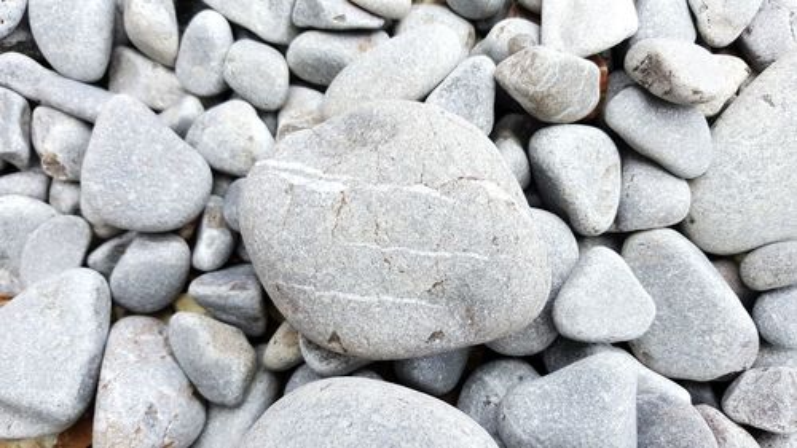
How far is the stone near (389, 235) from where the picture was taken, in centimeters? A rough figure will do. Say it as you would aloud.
Thirty-six centimetres.
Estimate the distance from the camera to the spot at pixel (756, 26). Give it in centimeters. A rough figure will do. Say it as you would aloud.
Forty-four centimetres.
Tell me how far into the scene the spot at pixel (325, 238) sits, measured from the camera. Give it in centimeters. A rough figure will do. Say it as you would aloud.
Thirty-six centimetres.
